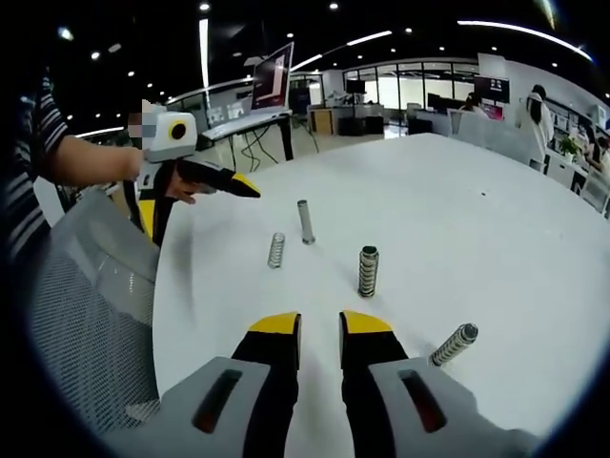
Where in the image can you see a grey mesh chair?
(77, 316)

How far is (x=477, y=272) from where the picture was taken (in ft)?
0.55

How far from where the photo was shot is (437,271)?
184 mm

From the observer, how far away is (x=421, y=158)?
1.659 feet

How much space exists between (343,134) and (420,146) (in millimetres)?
4430

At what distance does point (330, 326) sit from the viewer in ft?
0.51

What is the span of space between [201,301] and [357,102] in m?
5.55

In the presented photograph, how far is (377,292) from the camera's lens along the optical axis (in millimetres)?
179

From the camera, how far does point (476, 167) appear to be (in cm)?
44.0

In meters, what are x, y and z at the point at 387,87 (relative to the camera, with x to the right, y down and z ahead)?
(2.042, -3.829, 4.327)

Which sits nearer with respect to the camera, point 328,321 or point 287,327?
point 287,327

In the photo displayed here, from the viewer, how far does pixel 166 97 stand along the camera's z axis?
3.48 metres

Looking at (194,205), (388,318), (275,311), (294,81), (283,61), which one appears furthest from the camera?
(294,81)

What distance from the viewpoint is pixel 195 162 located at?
22.7 centimetres

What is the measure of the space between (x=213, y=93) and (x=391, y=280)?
5.77 metres

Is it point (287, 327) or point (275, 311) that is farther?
point (275, 311)

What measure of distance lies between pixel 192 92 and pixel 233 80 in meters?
1.16

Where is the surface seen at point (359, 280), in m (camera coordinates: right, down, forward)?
(0.042, 0.048, 0.174)
